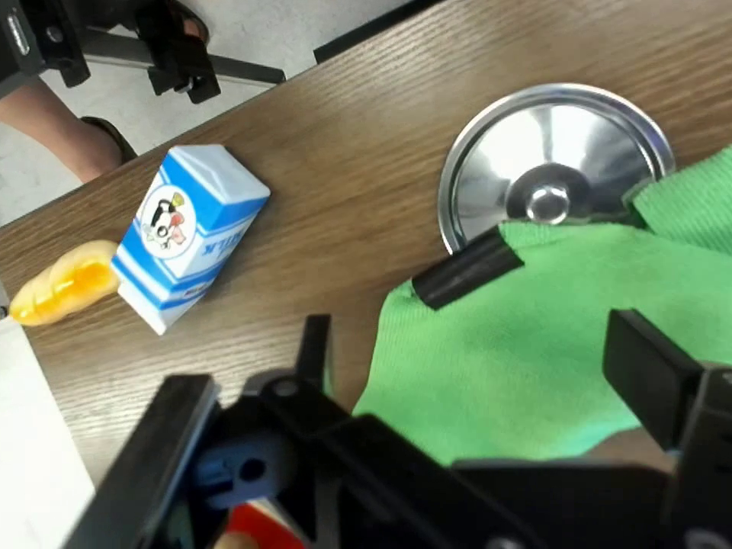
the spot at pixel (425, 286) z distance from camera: 27 cm.
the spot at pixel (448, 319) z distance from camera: 27 cm.
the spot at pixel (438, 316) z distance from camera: 27 cm.
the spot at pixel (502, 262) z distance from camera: 25 cm.
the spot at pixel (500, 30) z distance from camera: 24 cm.
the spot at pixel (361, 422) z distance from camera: 10 cm.
